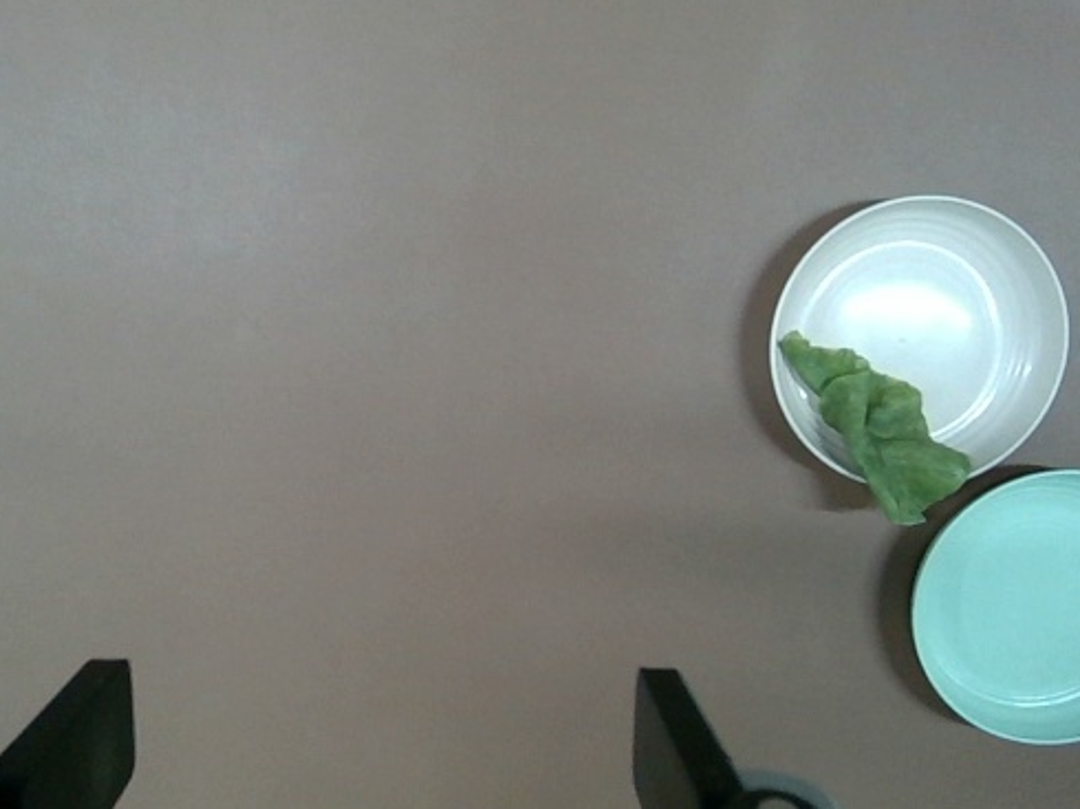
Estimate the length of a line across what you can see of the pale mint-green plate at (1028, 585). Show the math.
True size ~ 19.2 cm
Edges: (1024, 477), (1024, 741)
Apparent size = 741 - 477 = 264 px
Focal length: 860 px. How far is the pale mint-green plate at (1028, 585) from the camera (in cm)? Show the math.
Distance = focal length * true size / apparent size = 860 * 19.2 / 264 = 62.5 cm
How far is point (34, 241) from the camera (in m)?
0.596
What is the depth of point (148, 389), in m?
0.607
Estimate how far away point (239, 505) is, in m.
0.615
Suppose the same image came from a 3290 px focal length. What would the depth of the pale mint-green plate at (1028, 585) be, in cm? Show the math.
Distance = focal length * true size / apparent size = 3290 * 19.2 / 264 = 239.3 cm
